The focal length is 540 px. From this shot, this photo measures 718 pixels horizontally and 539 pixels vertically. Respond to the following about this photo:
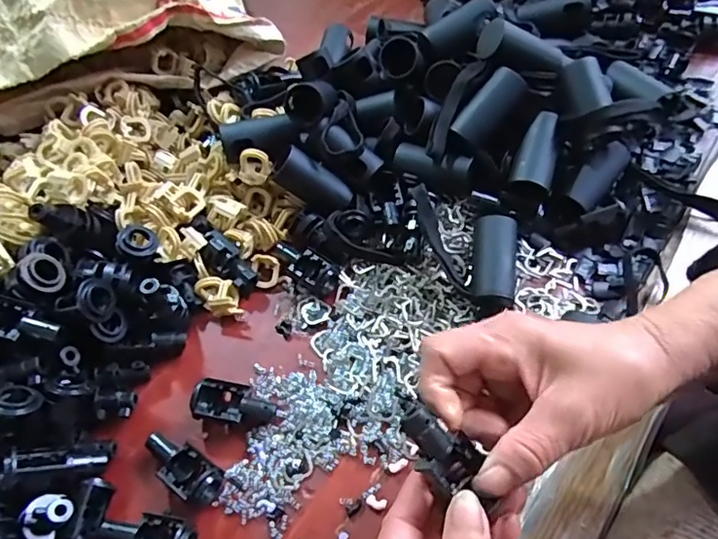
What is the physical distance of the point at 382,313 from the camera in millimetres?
383

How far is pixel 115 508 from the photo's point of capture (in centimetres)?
33.1

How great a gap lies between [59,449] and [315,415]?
0.154 metres

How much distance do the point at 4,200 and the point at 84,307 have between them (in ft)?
0.396

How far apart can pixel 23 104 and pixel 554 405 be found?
491 millimetres

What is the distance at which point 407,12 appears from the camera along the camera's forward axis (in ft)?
1.998

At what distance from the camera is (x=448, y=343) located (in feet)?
0.789

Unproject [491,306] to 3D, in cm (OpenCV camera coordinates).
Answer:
(9.3, 2.6, 38.2)

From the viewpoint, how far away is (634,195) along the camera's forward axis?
1.403ft

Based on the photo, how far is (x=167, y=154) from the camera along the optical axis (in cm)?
46.5

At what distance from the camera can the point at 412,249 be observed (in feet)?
1.281

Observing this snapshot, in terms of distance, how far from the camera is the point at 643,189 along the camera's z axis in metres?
0.433

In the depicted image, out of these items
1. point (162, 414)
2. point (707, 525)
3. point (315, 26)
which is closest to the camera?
point (707, 525)

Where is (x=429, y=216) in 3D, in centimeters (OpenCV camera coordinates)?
(5.0, -3.7, 38.4)

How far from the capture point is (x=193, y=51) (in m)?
0.516

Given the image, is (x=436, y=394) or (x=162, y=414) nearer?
(x=436, y=394)

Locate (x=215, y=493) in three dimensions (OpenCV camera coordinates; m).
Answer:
(-0.086, 0.134, 0.326)

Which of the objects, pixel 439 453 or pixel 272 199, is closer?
pixel 439 453

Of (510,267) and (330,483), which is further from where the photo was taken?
(510,267)

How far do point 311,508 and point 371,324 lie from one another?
123mm

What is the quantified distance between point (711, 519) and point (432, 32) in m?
0.375

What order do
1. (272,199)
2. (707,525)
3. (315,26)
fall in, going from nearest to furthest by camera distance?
(707,525) → (272,199) → (315,26)

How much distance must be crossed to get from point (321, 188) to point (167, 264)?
12.8 cm
